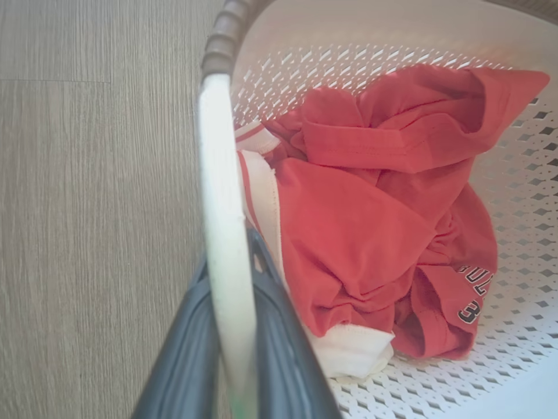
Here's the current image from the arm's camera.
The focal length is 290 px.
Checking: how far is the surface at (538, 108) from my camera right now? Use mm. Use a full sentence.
The surface at (538, 108) appears at a camera distance of 242 millimeters.

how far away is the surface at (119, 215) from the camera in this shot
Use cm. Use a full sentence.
Measured from the camera, the surface at (119, 215) is 24.4 centimeters away.

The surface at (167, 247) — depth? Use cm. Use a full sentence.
The depth of the surface at (167, 247) is 25.6 centimeters.

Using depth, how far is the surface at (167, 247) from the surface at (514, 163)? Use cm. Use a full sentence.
The surface at (167, 247) and the surface at (514, 163) sit about 31.8 centimeters from each other.

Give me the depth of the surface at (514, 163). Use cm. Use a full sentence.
The surface at (514, 163) lies at roughly 26.8 centimeters from the camera.

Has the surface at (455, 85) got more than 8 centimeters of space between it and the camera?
Yes.

